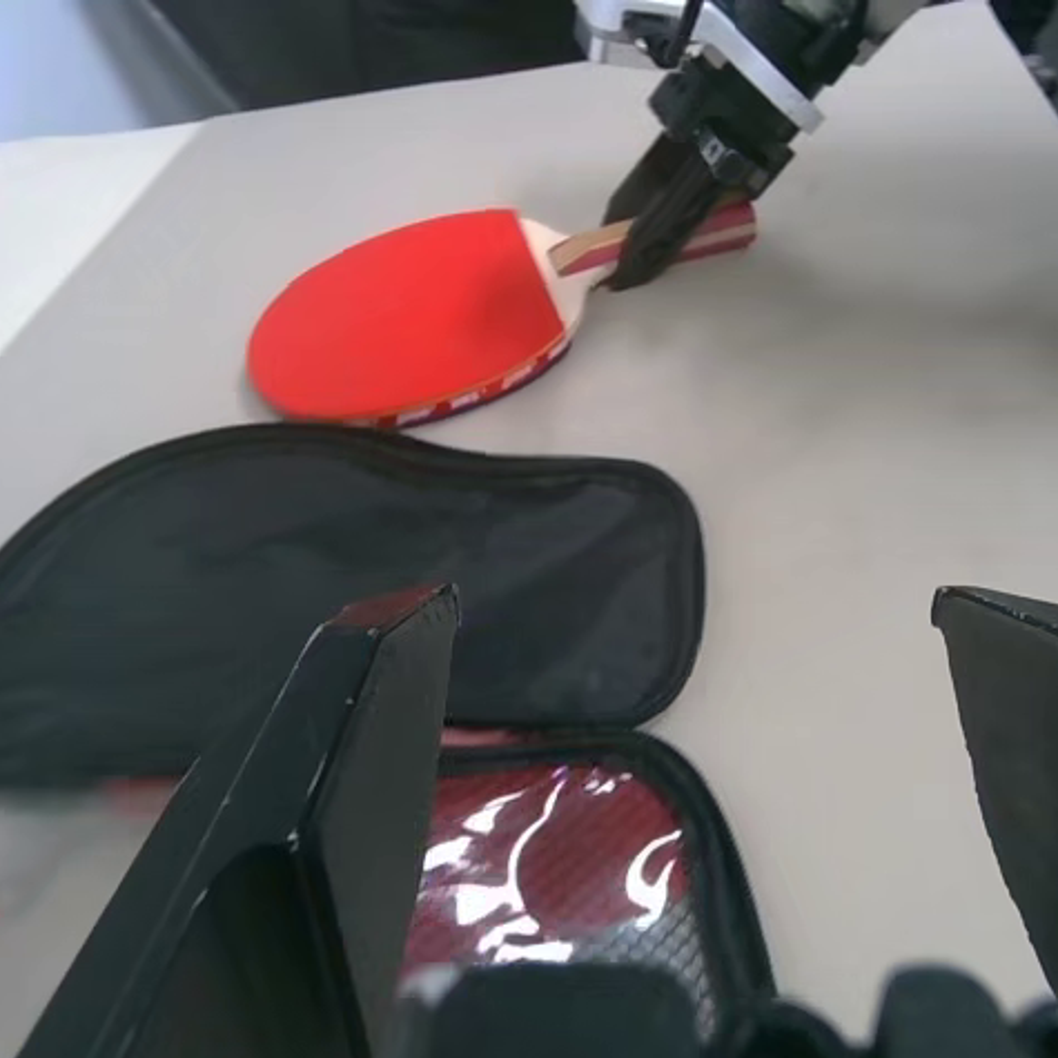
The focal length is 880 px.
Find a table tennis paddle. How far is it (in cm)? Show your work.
Position in the image: (446, 324)
Edges: (252, 379), (615, 258)
Size in the image = sqrt((615 - 252)^2 + (379 - 258)^2) = 383 px
Real size ≈ 18.9 cm
Depth = focal length * real size / size in the image = 880 * 18.9 / 383 = 43.4 cm
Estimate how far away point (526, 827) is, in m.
0.253
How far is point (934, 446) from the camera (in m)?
0.324
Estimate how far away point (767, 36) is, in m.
0.327
